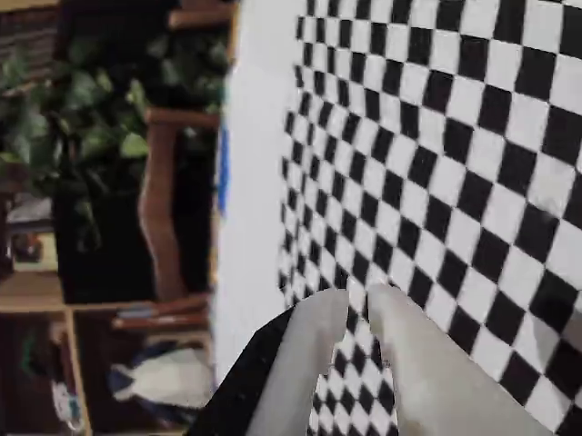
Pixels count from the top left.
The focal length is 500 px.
(1) Let me know the depth of the spot at (180, 136). (in m) Leave out the unit.
Solution: 0.985
(2) I'd like to know which is nearer the camera: the spot at (125, 351) or the spot at (362, 199).
Solution: spot at (362, 199)
(3) So how far away from us is the spot at (24, 408) in this picture? (in m) Leave out the unit.
Solution: 1.205
(4) Tell me how far into the scene the spot at (60, 94) sits, measured from the camera. (in m) Leave out the unit.
Solution: 0.866
